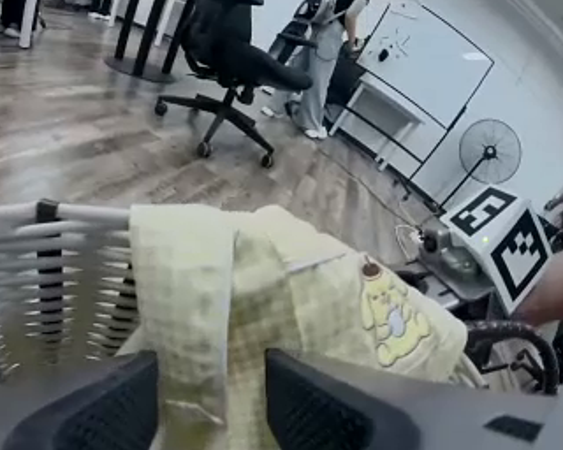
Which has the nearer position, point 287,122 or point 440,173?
point 287,122

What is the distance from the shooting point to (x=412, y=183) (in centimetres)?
375.3

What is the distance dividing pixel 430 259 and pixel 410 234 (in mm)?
1871

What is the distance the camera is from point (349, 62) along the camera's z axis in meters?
2.69

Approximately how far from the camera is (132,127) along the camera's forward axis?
3.108ft

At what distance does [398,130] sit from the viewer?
316.5 cm

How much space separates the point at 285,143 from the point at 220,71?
87.0 cm

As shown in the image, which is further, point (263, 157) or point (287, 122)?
point (287, 122)

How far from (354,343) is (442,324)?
0.07 m

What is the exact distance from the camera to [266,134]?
1.82 m

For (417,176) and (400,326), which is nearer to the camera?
(400,326)

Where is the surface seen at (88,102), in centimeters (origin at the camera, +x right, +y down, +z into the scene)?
(-81.6, -56.1, 90.3)

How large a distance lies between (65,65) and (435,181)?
4.27m

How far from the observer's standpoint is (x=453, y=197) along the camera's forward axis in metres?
3.68

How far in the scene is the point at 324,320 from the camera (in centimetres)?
12.2

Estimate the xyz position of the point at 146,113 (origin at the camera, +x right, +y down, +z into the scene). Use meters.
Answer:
(-0.629, -0.558, 1.117)

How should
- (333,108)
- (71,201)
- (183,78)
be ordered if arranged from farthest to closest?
(333,108) → (183,78) → (71,201)

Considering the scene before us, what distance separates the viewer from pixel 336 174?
78.91 inches

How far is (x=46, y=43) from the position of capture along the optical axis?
1.22 metres

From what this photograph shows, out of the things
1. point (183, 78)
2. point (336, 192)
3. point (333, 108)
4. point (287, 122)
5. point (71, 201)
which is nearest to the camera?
point (71, 201)

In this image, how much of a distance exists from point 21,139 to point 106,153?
0.28 meters

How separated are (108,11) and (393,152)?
4.86 meters

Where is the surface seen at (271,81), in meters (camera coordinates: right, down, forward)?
(-0.019, -0.598, 1.046)
